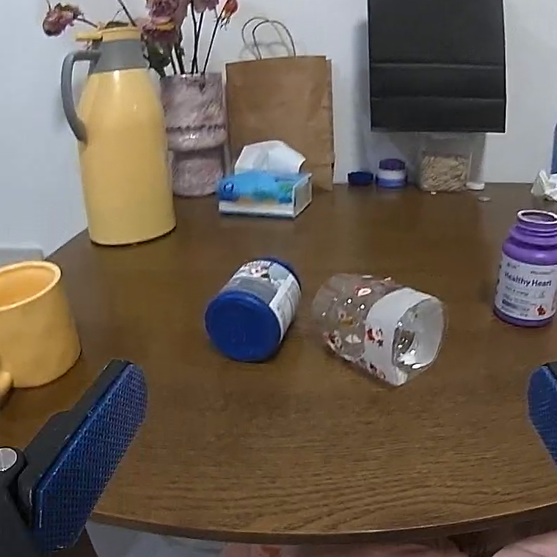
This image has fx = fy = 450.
If I tell someone standing where the camera is to look right of the blue-lidded jar located at (251, 313) to find the yellow mug located at (18, 340), is that correct advice?
A: no
B: yes
A

Rotate the picture so its right edge becomes the top. Is the purple bottle located at (524, 296) now below or above the blue-lidded jar located at (251, 313)?
A: below
B: above
B

Which would be the incorrect pick if the instruction was 'take the one on the right in this view', the yellow mug located at (18, 340) or the purple bottle located at (524, 296)?
A: the yellow mug
B: the purple bottle
A

